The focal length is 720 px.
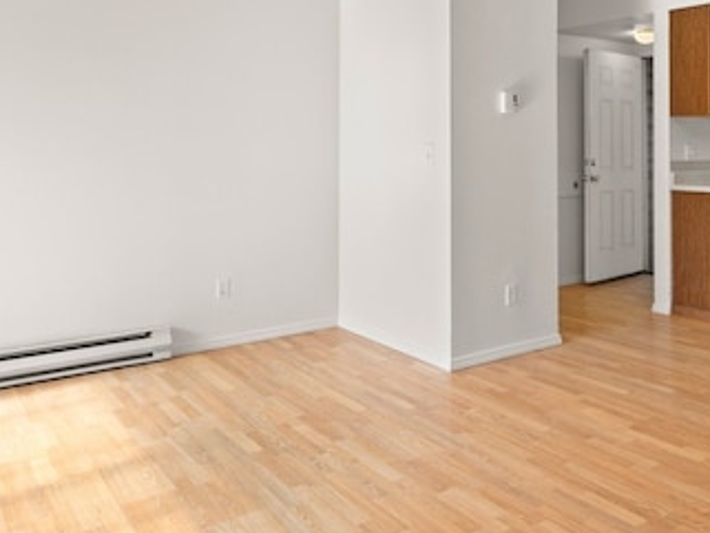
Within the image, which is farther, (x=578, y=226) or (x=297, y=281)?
(x=578, y=226)

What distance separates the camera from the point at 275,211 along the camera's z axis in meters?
5.03

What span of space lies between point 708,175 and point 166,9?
4182 mm

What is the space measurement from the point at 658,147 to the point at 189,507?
4125mm

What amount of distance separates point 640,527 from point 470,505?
0.59 m

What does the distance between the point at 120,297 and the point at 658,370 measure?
320 cm

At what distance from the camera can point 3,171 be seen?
437 centimetres

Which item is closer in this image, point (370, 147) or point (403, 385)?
point (403, 385)

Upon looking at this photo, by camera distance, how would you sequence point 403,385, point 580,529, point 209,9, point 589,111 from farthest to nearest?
point 589,111 > point 209,9 > point 403,385 > point 580,529

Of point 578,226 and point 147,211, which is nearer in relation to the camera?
point 147,211

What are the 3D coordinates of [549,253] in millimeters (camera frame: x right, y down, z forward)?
(1224, -81, 4404)

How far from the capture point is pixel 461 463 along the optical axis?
2.95m

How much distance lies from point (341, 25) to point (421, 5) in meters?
1.00

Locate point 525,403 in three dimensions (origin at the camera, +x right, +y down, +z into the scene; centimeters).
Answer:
(84, 67, 354)

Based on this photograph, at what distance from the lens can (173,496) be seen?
2914 mm

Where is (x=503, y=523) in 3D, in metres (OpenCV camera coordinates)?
(0.51, 0.85, 2.47)

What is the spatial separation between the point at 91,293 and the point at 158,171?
0.80 meters

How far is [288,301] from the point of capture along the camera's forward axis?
202 inches

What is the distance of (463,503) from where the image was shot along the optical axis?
263cm

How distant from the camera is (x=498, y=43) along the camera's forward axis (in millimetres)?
4063

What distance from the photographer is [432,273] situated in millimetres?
4224

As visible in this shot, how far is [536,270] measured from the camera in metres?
4.37

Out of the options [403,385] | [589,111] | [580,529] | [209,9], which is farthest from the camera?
[589,111]
